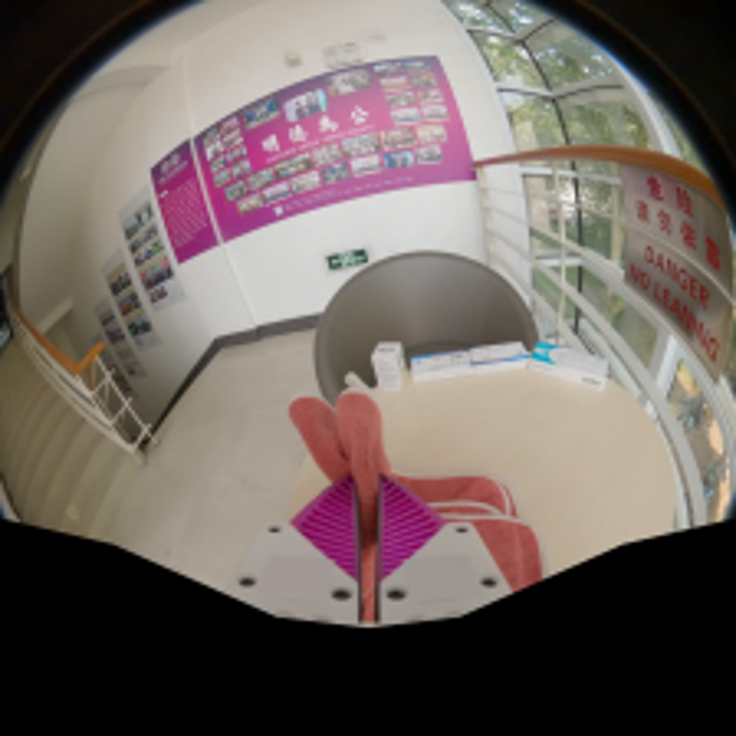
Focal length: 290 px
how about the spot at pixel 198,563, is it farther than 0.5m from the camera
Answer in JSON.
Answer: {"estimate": true}
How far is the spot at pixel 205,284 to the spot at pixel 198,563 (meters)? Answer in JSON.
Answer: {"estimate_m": 2.53}
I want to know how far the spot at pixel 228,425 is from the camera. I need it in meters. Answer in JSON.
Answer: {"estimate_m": 1.79}
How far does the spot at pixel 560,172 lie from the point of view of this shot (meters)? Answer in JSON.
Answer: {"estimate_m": 1.51}
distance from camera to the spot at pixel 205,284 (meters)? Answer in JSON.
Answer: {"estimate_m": 2.51}
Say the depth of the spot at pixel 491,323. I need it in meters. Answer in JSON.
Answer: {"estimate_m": 1.01}
